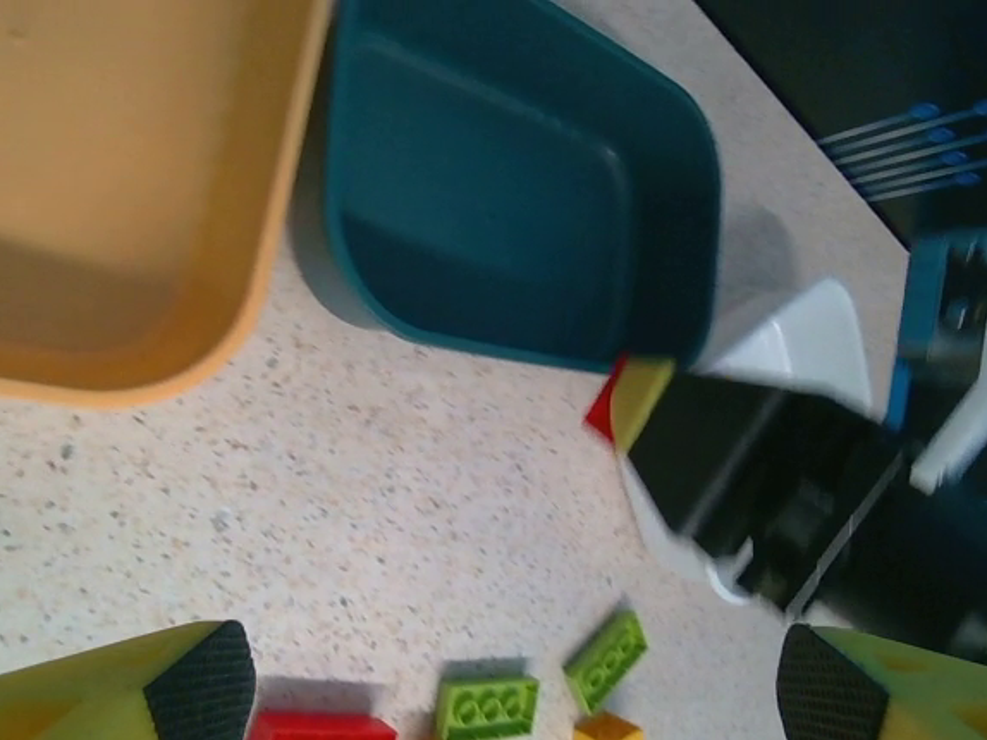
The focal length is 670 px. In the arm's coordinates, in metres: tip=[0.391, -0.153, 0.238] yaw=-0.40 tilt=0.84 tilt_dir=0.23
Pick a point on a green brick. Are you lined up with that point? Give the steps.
Green brick: pixel (599, 666)
Where the gripper would land if it went straight down: (137, 492)
Gap right in the image ≈ 0.257 m
Gap up in the image ≈ -0.133 m
Image right, in the arm's axes = (cos(yaw), sin(yaw)) = (cos(-0.40), sin(-0.40)) = (0.921, -0.389)
Image up, in the arm's axes = (-sin(yaw), cos(yaw)) = (0.389, 0.921)
Move = gap right · image right + gap up · image up = 0.257 · (0.921, -0.389) + (-0.133) · (0.389, 0.921) = (0.185, -0.222) m
Target = tip + move = (0.391, -0.153) + (0.185, -0.222) = (0.576, -0.375) m
Length of the move = √(0.185² + (-0.222)²) = 0.289 m
Lined up (within 0.02 m)? 0.289 ≥ 0.02, so no
